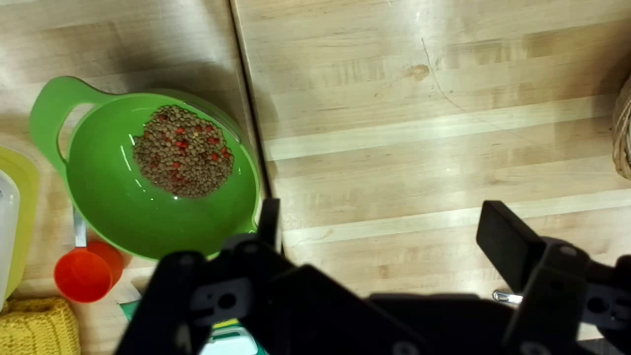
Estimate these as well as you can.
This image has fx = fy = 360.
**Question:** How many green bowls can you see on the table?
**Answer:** There is one green bowl.

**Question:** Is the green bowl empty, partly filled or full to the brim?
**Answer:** The green bowl is partly filled.

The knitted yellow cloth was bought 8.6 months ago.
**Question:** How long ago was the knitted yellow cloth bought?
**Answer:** 8.6 months ago

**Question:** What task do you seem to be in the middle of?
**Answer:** scooping or pouring dry beans

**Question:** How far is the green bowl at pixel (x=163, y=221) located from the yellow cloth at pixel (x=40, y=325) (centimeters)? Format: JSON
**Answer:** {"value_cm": 25}

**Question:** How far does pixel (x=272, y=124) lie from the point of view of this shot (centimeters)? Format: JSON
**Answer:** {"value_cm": 42}

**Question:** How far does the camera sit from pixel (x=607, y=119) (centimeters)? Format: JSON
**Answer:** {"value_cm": 43}

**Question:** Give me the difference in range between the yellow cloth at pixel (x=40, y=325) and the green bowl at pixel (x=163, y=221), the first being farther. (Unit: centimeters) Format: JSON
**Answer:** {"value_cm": 7}

